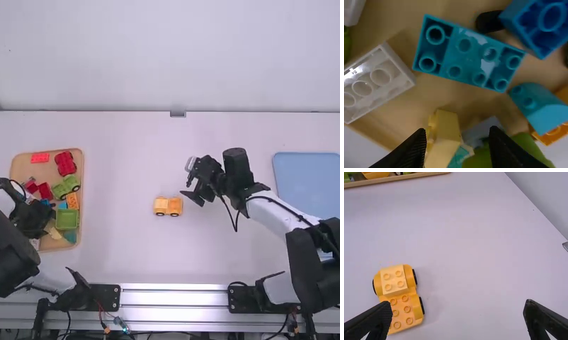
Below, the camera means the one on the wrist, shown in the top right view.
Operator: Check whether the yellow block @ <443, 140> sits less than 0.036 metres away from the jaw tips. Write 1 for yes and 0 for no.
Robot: 1
